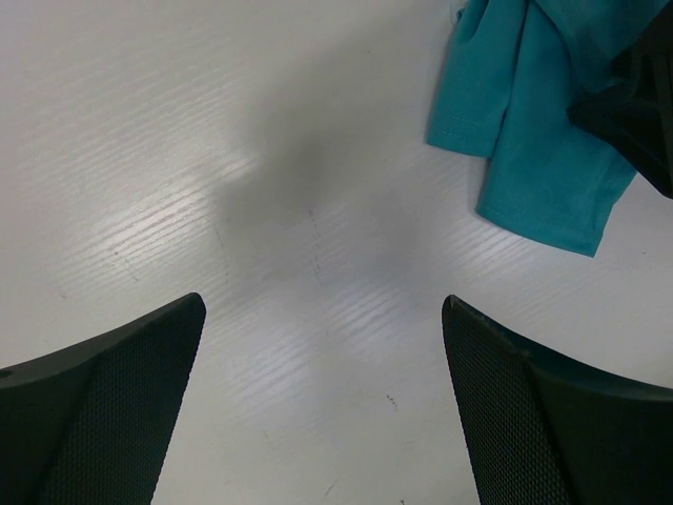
How far does the hand have to reach forward to get level with the teal fabric near 524,58?
A. 0.51 m B. 0.26 m C. 0.07 m D. 0.14 m
Answer:
D. 0.14 m
Could you work out how far sideways the hand must move to line up with the teal fabric near 524,58?
A. right by 0.11 m B. left by 0.11 m
Answer:
A. right by 0.11 m
